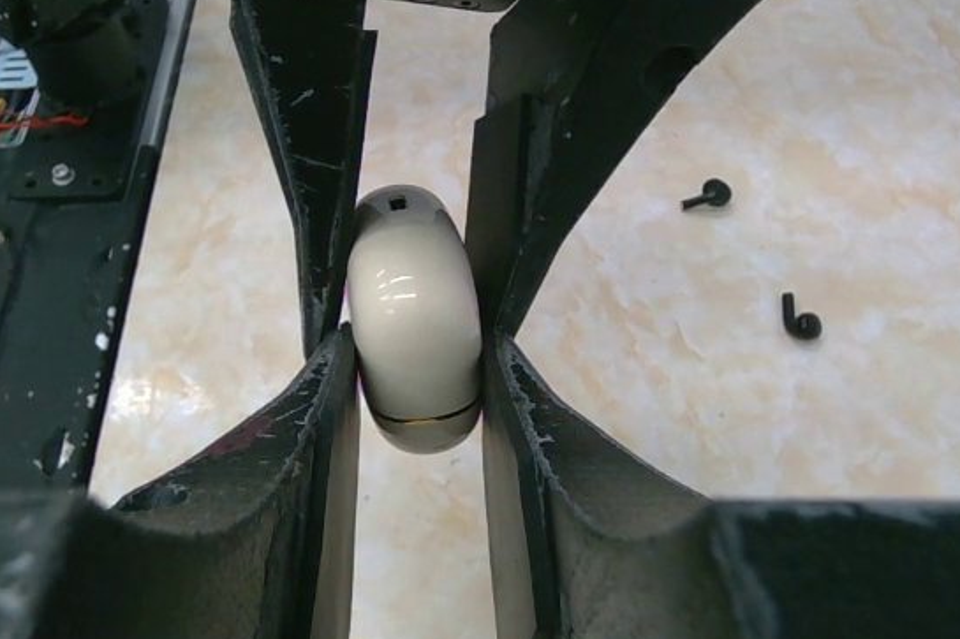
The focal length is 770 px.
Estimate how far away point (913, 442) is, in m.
0.38
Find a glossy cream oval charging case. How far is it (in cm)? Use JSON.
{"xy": [413, 298], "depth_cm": 12.4}
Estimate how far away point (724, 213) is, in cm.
46.9
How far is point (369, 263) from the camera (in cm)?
12.8
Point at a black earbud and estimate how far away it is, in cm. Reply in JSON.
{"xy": [802, 328], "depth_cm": 41.4}
